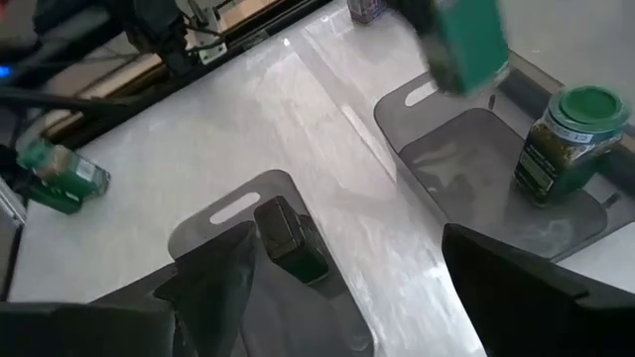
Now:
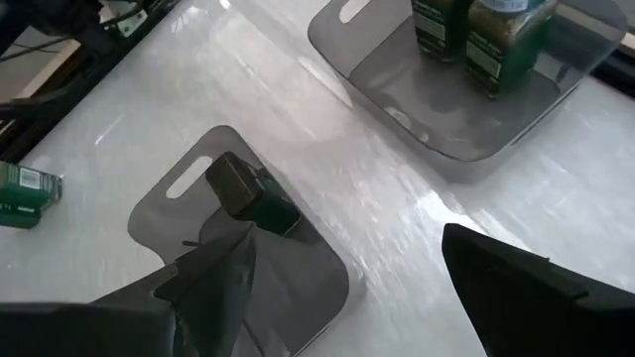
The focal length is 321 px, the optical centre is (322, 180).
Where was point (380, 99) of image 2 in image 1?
[426, 179]
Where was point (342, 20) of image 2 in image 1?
[407, 104]
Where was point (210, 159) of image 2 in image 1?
[259, 196]
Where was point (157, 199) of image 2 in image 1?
[201, 222]
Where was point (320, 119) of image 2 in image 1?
[366, 182]
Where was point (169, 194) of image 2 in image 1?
[212, 220]
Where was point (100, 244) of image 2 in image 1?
[130, 246]
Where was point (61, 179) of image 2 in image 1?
[109, 177]
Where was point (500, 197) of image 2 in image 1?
hidden
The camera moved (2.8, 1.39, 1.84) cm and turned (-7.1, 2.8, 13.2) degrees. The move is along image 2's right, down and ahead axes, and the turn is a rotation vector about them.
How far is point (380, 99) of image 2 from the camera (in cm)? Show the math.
Match in image 1: (426, 179)
Lens distortion: small
With the camera's turn undone = (426, 179) rotated by (7.1, -2.8, -13.2) degrees = (403, 118)
Shift in x = 403 − 380 = 23 px
Pixels from centre = 403 − 322 = 81 px
Depth = (focal length × move right − pixels from centre × move ahead) / shift = (321 × 2.8 − 81 × 1.84) / 23 = (898.8 − 149.04) / 23 = 749.76 / 23 = 32.6 cm
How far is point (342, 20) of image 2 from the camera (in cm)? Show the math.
Match in image 1: (407, 104)
Lens distortion: small
With the camera's turn undone = (407, 104) rotated by (7.1, -2.8, -13.2) degrees = (369, 45)
Shift in x = 369 − 342 = 27 px
Pixels from centre = 369 − 322 = 47 px
Depth = (focal length × move right − pixels from centre × move ahead) / shift = (321 × 2.8 − 47 × 1.84) / 27 = (898.8 − 86.48) / 27 = 812.32 / 27 = 30.1 cm
